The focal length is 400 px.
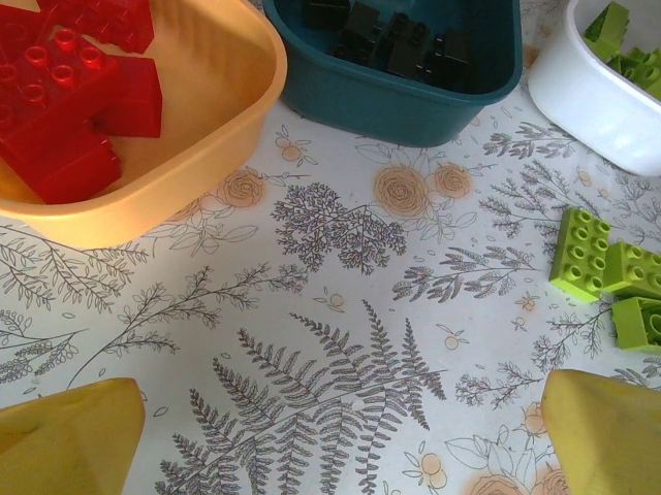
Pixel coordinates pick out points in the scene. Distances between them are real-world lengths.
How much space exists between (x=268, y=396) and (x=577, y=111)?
0.30m

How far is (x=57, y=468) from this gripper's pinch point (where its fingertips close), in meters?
0.06

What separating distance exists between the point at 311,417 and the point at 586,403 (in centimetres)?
15.3

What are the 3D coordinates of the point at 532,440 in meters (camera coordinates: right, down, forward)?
(0.113, 0.110, 0.227)

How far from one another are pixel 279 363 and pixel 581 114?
28.9 centimetres

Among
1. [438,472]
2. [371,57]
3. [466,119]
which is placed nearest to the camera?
[438,472]

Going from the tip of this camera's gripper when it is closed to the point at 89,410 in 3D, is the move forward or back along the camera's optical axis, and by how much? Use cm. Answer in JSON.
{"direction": "back", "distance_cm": 1.7}

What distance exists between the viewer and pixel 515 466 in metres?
0.22

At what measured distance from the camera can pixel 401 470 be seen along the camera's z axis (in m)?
0.21

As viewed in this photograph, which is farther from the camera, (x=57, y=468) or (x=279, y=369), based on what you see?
(x=279, y=369)

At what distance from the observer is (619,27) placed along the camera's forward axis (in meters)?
0.35

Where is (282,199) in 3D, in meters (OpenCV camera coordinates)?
(-0.032, -0.030, 0.251)

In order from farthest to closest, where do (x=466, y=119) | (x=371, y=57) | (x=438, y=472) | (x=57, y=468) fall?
(x=371, y=57) → (x=466, y=119) → (x=438, y=472) → (x=57, y=468)

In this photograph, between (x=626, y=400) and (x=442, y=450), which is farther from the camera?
(x=442, y=450)

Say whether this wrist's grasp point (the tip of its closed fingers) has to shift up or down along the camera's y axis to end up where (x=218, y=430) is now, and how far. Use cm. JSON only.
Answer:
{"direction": "down", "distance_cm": 5.5}

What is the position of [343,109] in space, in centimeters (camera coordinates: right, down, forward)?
(0.6, -8.8, 25.4)

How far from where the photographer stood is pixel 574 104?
30.3 centimetres

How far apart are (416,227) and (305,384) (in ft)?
0.40

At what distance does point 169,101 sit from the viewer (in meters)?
0.26

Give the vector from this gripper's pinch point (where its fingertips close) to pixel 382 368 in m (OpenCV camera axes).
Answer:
(0.025, 0.033, 0.130)

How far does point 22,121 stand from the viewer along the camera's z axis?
0.17m

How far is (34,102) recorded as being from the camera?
175 millimetres

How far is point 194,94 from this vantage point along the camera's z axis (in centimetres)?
26.0

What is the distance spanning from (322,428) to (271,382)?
0.04 metres

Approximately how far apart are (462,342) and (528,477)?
79mm

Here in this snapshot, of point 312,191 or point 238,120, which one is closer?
point 238,120

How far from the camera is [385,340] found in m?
0.23
